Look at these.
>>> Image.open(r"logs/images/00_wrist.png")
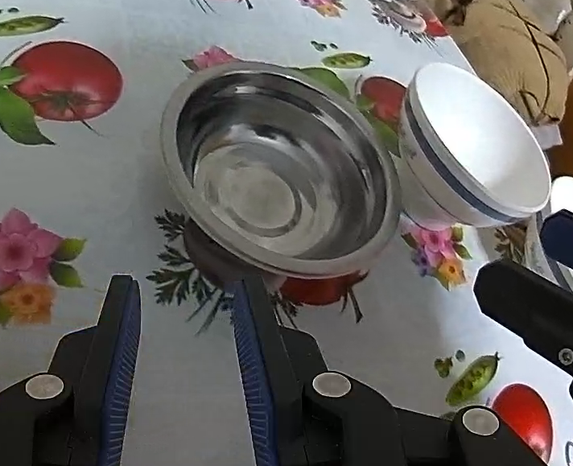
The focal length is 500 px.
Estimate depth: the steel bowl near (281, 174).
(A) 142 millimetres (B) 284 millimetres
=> (B) 284 millimetres
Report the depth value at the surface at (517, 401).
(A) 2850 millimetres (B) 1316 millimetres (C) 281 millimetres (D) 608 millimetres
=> (C) 281 millimetres
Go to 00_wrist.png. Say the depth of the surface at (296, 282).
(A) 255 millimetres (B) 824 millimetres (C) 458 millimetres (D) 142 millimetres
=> (A) 255 millimetres
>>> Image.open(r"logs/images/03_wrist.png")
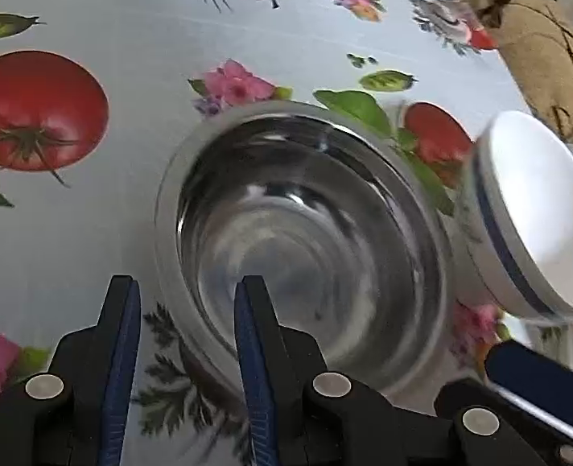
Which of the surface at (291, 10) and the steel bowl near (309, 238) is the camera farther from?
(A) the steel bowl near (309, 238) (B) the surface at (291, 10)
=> (B) the surface at (291, 10)
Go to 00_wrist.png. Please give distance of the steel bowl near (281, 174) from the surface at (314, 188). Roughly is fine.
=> 21 millimetres
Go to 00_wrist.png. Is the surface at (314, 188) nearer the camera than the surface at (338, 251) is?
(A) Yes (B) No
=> (B) No
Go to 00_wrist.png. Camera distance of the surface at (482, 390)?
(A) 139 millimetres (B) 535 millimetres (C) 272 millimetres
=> (C) 272 millimetres
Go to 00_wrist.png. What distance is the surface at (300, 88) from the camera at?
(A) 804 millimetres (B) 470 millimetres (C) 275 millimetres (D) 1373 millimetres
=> (C) 275 millimetres
